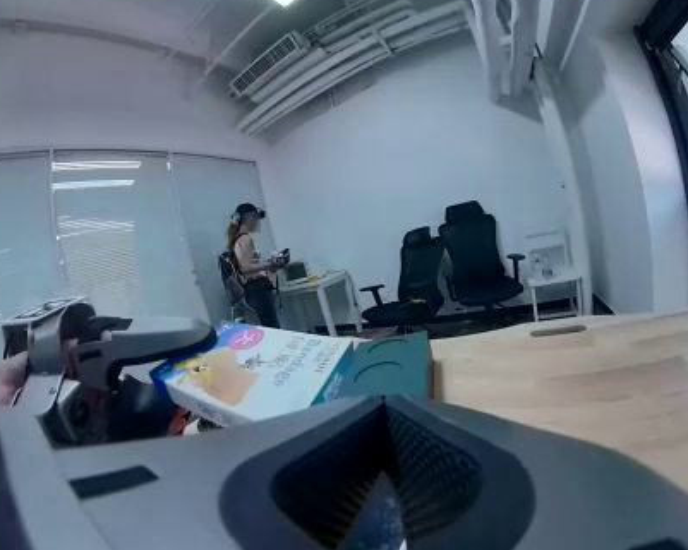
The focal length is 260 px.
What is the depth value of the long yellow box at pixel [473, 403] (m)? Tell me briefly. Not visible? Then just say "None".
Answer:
None
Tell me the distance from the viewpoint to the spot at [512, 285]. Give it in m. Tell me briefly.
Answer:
The range from the camera to the spot at [512, 285] is 1.69 m.
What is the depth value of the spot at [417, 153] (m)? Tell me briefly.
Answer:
The depth of the spot at [417, 153] is 2.29 m.
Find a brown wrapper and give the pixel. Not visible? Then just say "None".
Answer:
None
